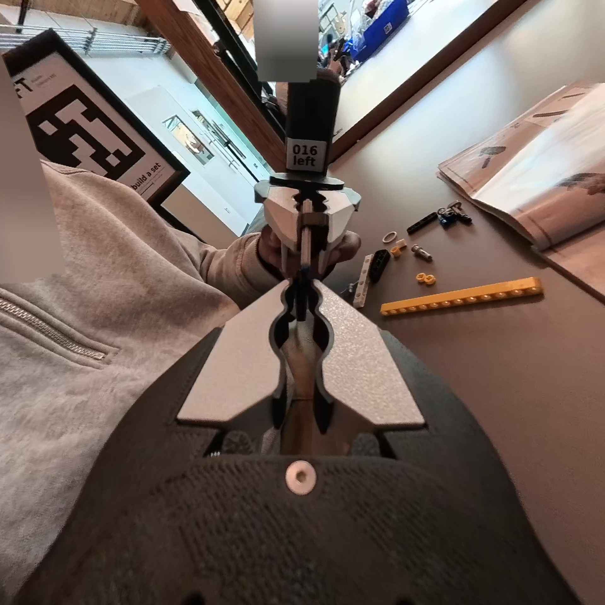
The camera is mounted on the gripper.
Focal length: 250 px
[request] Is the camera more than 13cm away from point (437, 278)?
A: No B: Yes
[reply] B
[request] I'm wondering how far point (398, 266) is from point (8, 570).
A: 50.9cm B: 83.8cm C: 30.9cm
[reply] C
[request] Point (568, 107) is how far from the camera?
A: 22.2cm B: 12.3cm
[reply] A
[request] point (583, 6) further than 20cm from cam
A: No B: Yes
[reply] B
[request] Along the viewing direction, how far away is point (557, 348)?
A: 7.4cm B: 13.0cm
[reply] B
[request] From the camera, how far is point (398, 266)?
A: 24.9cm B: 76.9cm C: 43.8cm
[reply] A
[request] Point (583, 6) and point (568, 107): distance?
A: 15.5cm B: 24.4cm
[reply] B
